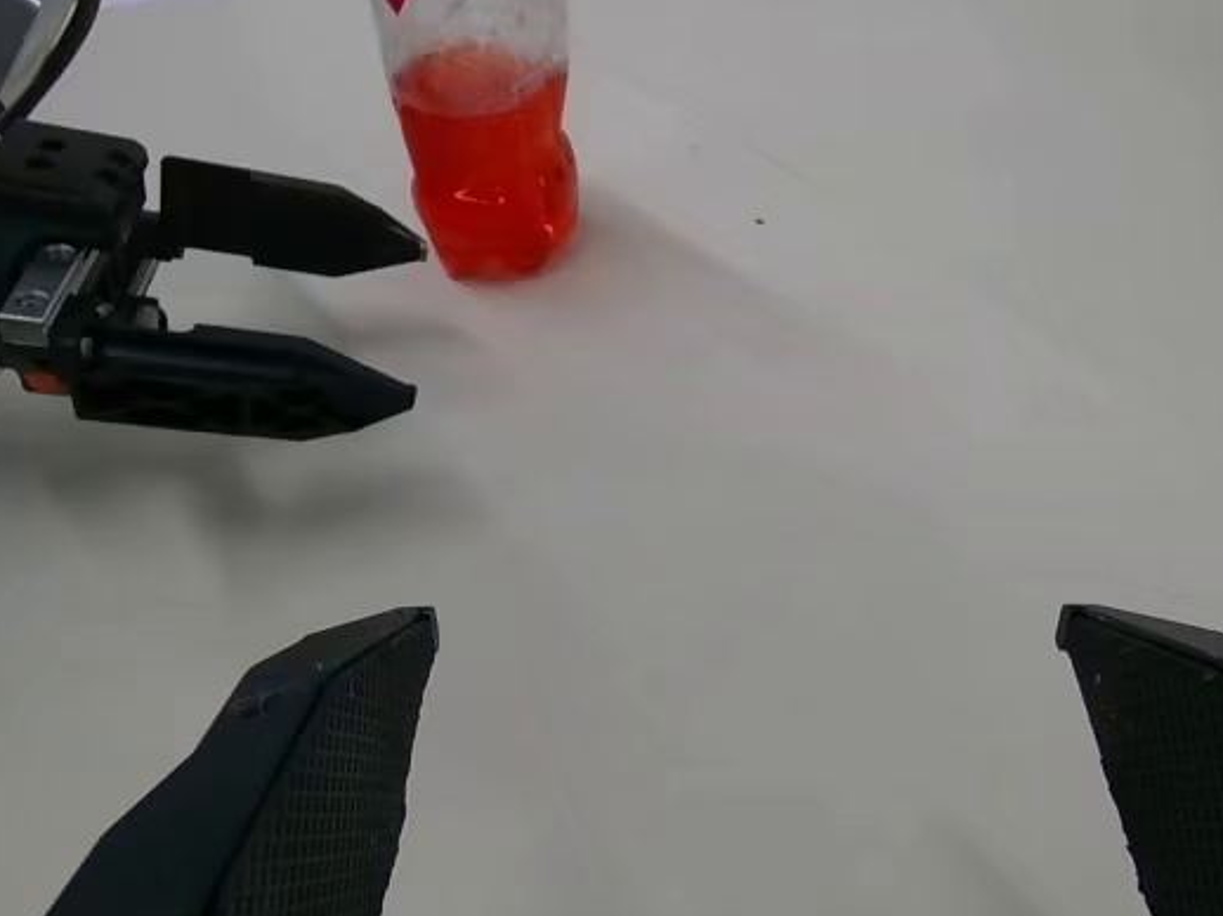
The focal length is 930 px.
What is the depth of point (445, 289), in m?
0.343
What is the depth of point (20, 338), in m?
0.214
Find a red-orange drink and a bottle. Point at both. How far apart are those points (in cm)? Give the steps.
Red-orange drink: pixel (480, 109), depth ≈ 29.9 cm
Bottle: pixel (473, 48), depth ≈ 28.7 cm
Difference across the image ≈ 1.4 cm
Depth difference = 29.9 - 28.7 = 1.2 cm
Distance = √(difference across the image² + depth difference²) = √(1.4² + 1.2²) = 1.8 cm
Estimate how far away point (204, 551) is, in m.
0.258
